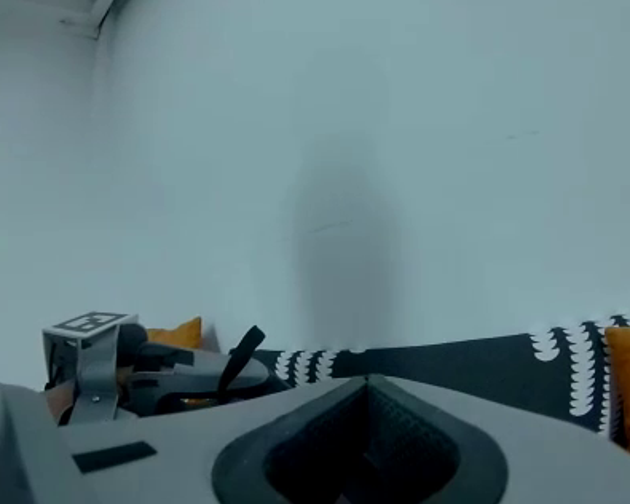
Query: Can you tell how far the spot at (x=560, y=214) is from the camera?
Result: Around 11.1 in.
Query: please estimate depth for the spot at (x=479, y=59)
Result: Around 11.9 in.
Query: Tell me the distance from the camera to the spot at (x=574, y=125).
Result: Around 9.4 in.
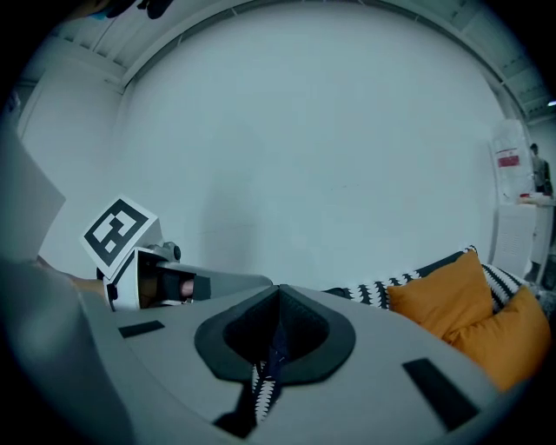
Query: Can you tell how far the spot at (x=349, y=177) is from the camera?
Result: Around 15.8 in.
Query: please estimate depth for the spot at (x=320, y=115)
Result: Around 15.3 in.
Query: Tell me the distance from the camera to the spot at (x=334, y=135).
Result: Around 15.4 in.
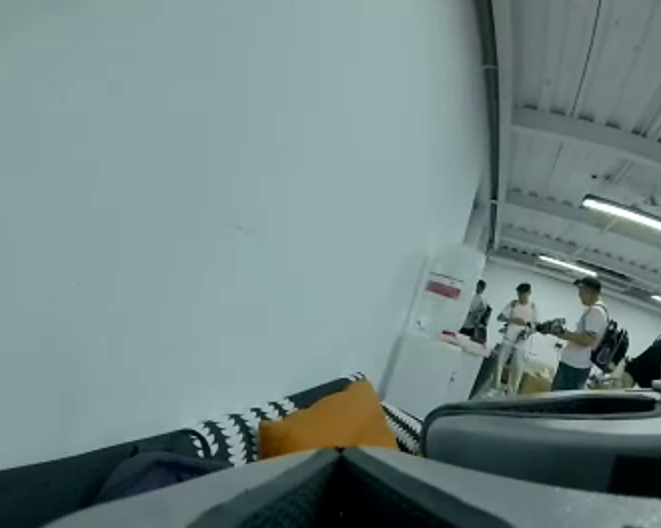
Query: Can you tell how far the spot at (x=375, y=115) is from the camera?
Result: Around 32.7 in.
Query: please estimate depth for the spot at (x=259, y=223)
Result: Around 21.8 in.
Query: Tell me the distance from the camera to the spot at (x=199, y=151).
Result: Around 16.3 in.
